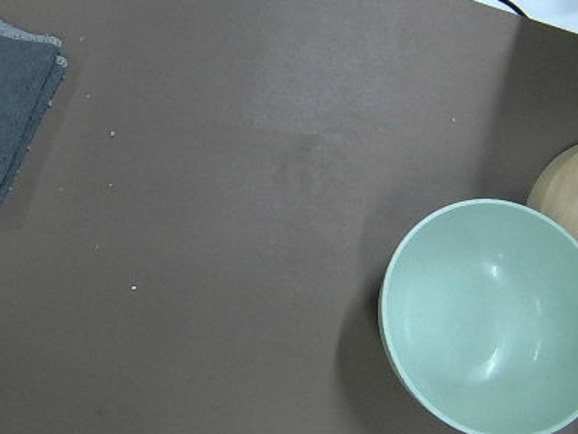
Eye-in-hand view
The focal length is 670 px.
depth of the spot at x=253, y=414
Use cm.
about 40.3cm
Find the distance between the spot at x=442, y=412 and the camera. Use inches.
about 14.7in
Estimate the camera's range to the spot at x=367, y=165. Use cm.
about 45.4cm
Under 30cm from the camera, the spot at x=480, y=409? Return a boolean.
false
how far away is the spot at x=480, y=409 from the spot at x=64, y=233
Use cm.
about 27.0cm
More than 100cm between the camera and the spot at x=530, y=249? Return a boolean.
false
